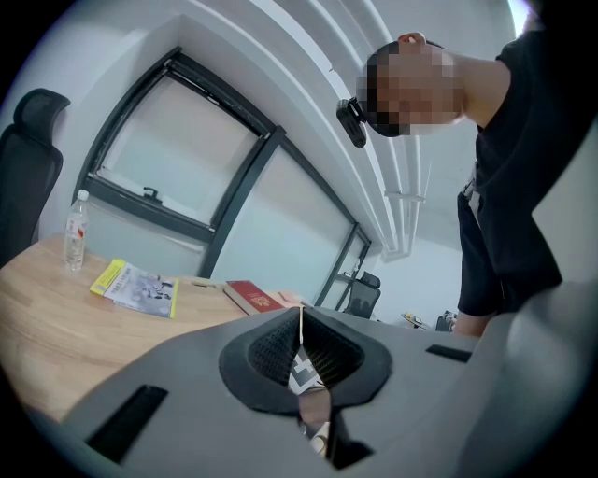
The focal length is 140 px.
larger camera distance pixel 255,130 or pixel 374,232 = Pixel 374,232
pixel 352,222 distance from lens = 2.09 metres
distance from camera to pixel 422,239 = 2.50 metres
depth to pixel 427,211 = 2.53 metres
farther from camera (pixel 233,242 vs pixel 302,131) = Pixel 233,242
spatial distance pixel 427,211 to pixel 302,131 = 3.33 metres
spatial distance pixel 422,239 to pixel 352,222 = 1.92 metres
